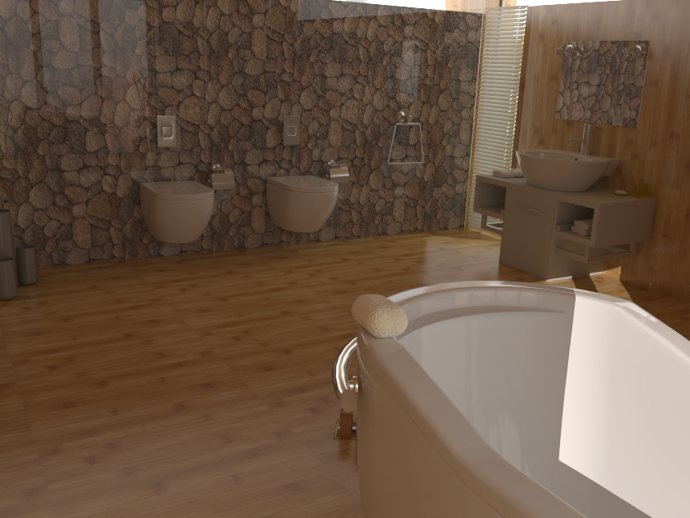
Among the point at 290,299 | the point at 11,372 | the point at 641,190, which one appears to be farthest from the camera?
the point at 641,190

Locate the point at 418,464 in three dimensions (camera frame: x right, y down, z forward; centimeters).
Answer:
(15, 43, 150)

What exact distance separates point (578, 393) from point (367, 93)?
12.0 feet

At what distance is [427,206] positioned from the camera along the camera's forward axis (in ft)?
19.2

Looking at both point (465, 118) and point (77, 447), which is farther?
point (465, 118)

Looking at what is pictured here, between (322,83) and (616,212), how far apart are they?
7.13 feet

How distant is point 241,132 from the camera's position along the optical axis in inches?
194

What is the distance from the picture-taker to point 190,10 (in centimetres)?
457

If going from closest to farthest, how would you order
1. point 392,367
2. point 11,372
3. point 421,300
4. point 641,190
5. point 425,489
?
point 425,489 < point 392,367 < point 421,300 < point 11,372 < point 641,190

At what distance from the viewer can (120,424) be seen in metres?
2.65

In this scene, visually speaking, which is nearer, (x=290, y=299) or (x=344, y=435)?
(x=344, y=435)

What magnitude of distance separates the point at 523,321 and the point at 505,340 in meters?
0.08

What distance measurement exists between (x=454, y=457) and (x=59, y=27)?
3810 millimetres

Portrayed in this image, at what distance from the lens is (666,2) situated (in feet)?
14.1

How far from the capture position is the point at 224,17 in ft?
15.4

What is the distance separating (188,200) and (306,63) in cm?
139

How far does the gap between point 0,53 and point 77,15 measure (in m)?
0.48

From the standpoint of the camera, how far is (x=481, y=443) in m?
1.41

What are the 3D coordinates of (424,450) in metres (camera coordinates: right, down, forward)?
(0.16, 0.39, 1.47)

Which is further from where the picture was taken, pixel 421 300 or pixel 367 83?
pixel 367 83

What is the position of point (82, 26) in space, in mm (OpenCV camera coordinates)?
(-1537, -1361, 4288)

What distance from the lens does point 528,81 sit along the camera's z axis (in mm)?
5348

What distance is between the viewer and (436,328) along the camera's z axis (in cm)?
205
